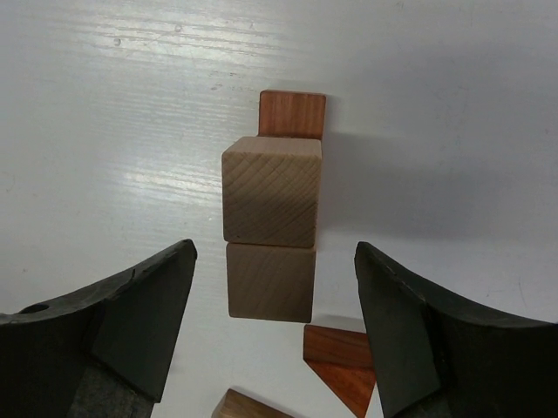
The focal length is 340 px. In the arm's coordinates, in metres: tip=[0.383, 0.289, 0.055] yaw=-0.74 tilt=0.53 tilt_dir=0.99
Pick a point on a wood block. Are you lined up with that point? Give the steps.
Wood block: pixel (272, 174)
Where the gripper would land: (273, 249)
Gap right in the image ≈ 0.005 m
Gap up in the image ≈ 0.043 m
Image right, in the arm's axes = (cos(yaw), sin(yaw)) = (cos(-0.74), sin(-0.74)) = (0.738, -0.674)
Image up, in the arm's axes = (-sin(yaw), cos(yaw)) = (0.674, 0.738)
Move = gap right · image right + gap up · image up = 0.005 · (0.738, -0.674) + 0.043 · (0.674, 0.738) = (0.033, 0.028) m
Target = tip + move = (0.383, 0.289) + (0.033, 0.028) = (0.416, 0.317) m
Distance to move = √(0.033² + 0.028²) = 0.043 m
Lined up (within 0.02 m)? 0.043 ≥ 0.02, so no
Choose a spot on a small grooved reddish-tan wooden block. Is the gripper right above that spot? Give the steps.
Small grooved reddish-tan wooden block: pixel (289, 113)
Where the gripper would land: (273, 249)
Gap right in the image ≈ 0.005 m
Gap up in the image ≈ 0.056 m
Image right, in the arm's axes = (cos(yaw), sin(yaw)) = (cos(-0.74), sin(-0.74)) = (0.738, -0.674)
Image up, in the arm's axes = (-sin(yaw), cos(yaw)) = (0.674, 0.738)
Move = gap right · image right + gap up · image up = 0.005 · (0.738, -0.674) + 0.056 · (0.674, 0.738) = (0.041, 0.038) m
Target = tip + move = (0.383, 0.289) + (0.041, 0.038) = (0.424, 0.327) m
Distance to move = √(0.041² + 0.038²) = 0.056 m
Lined up (within 0.02 m)? 0.056 ≥ 0.02, so no
